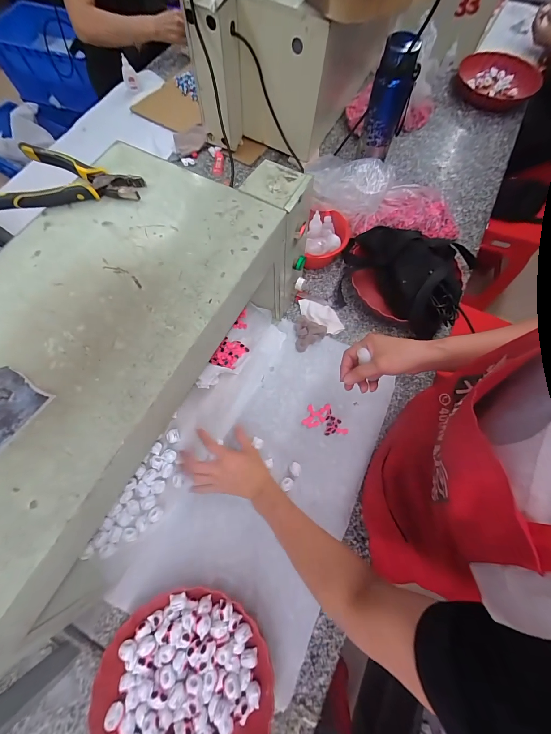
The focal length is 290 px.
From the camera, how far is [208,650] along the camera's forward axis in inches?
17.16

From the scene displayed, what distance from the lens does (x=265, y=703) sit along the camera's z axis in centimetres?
42.5

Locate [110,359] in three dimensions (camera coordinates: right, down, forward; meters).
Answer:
(-0.181, -0.009, 0.325)

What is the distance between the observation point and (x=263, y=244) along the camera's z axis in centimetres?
38.0

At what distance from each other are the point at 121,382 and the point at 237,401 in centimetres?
29.3

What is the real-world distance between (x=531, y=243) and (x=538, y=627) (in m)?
1.377

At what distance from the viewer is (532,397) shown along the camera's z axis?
21.0 cm

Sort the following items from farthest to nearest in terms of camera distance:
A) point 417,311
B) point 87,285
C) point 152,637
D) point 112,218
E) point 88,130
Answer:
1. point 88,130
2. point 417,311
3. point 152,637
4. point 112,218
5. point 87,285

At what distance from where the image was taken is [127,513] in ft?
1.675

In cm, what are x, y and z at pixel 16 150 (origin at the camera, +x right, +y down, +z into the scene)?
(-156.4, -131.5, 176.9)

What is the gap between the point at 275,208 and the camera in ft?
1.310

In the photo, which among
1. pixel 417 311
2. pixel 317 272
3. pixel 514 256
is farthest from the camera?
pixel 514 256

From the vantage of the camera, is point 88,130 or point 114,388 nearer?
point 114,388

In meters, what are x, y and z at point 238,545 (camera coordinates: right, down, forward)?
(-0.063, 0.309, 0.516)

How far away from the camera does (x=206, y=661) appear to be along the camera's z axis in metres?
0.436

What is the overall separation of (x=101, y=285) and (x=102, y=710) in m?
0.585

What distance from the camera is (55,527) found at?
0.892 feet

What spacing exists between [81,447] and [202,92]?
86.3 centimetres

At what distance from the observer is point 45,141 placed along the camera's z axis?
178.7cm

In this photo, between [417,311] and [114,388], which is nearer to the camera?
[114,388]

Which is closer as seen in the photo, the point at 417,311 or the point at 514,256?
the point at 417,311

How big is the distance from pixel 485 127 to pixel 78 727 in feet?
5.333

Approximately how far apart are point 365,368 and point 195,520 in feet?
1.292
